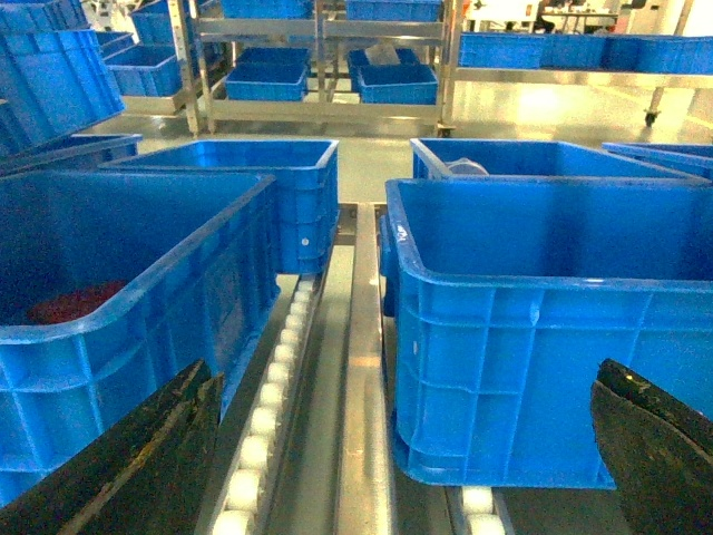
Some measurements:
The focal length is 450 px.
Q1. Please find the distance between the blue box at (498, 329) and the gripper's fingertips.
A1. 185 millimeters

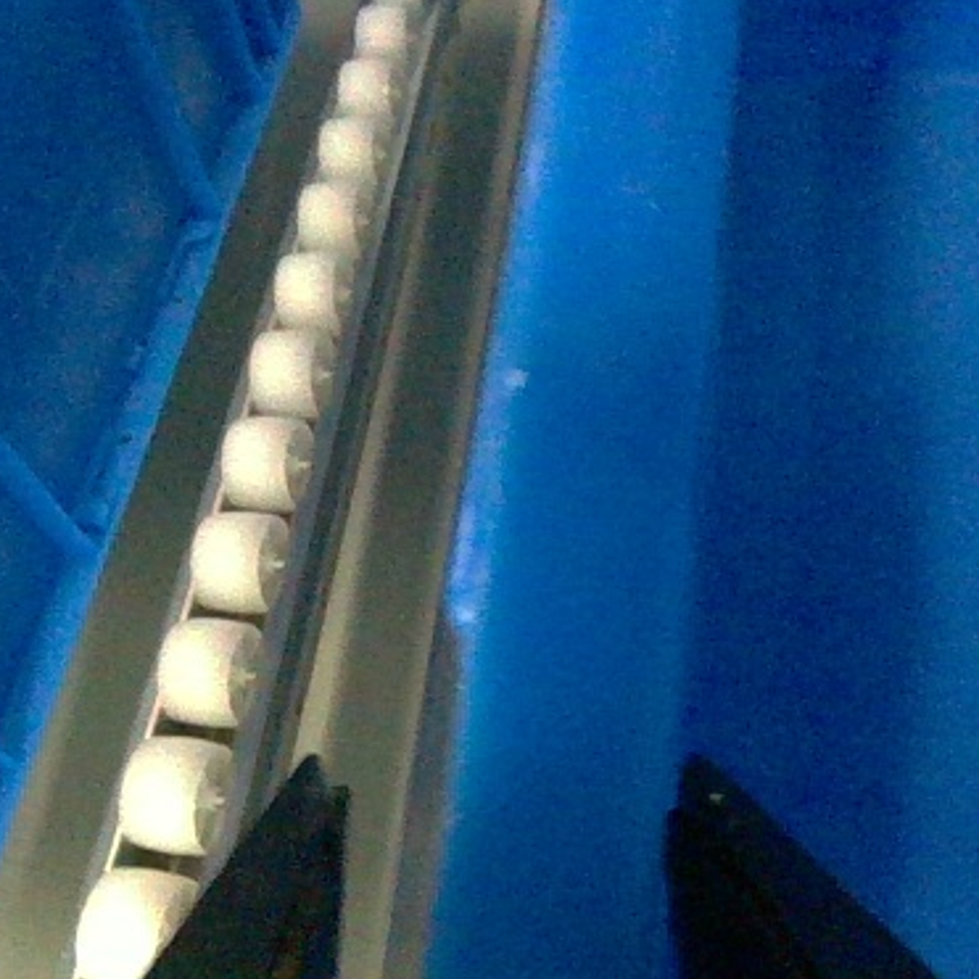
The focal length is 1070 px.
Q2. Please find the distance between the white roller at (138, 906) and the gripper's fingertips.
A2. 195 millimeters

